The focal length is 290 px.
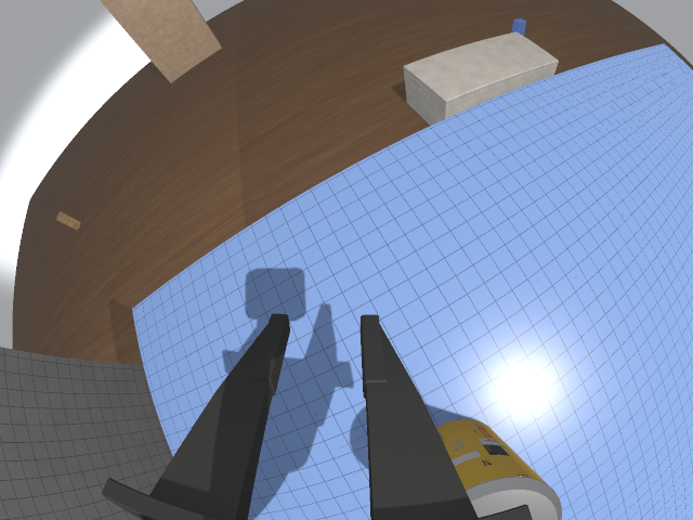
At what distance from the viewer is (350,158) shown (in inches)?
51.35

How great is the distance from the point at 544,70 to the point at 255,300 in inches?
64.80

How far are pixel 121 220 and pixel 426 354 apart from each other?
2218 mm

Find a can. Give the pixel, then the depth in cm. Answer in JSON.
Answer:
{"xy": [496, 472], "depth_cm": 8.6}

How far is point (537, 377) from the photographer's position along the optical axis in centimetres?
18.3

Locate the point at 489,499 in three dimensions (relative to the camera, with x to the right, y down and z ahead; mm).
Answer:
(55, 93, 75)

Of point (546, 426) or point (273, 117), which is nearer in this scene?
point (546, 426)

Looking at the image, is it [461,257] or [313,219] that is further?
[313,219]

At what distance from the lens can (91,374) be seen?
0.35m

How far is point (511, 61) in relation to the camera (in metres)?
1.00

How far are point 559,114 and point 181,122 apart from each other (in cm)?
232.7

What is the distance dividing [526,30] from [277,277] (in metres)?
2.50

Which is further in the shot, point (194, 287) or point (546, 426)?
point (194, 287)

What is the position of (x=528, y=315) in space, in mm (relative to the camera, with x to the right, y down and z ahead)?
(148, 45, 200)

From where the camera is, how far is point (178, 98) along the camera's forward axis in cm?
196.1

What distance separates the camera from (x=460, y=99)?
1.01 metres

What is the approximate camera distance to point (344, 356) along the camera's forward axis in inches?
8.85

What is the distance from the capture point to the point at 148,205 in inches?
62.24
